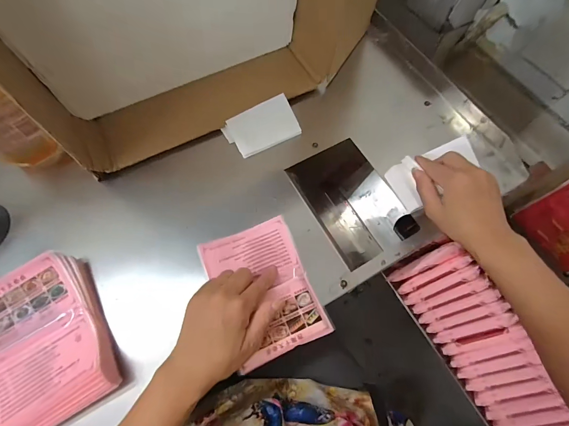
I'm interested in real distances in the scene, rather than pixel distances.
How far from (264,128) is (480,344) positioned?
443 millimetres

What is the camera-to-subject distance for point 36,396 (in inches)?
12.45

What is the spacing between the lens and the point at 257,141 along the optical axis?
1.522 feet

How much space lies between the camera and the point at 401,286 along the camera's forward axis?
0.483 m

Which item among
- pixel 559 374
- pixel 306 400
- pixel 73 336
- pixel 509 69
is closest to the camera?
pixel 559 374

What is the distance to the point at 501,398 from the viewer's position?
42.0 cm

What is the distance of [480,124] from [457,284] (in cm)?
25.0

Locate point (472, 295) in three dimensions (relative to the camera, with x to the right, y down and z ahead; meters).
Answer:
(0.269, 0.118, 0.433)

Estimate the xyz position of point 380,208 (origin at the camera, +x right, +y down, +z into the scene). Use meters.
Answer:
(0.184, -0.008, 0.582)

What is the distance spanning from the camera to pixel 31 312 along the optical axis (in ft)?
1.176

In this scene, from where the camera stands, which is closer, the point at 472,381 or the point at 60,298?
the point at 60,298

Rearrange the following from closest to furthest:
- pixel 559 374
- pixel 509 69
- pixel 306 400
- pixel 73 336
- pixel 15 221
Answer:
pixel 559 374
pixel 73 336
pixel 306 400
pixel 15 221
pixel 509 69

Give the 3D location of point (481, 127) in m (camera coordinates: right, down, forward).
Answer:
(0.308, -0.134, 0.474)

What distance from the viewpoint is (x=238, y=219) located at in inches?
21.73

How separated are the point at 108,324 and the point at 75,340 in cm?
3.5

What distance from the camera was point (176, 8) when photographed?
455mm

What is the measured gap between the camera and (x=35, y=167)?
1.484ft

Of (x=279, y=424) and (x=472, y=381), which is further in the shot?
(x=472, y=381)

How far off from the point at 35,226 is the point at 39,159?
0.100m

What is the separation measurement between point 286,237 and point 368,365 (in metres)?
0.832

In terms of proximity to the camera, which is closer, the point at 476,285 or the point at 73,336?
the point at 73,336

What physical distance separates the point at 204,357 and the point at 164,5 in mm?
480

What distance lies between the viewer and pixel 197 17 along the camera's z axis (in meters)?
0.476
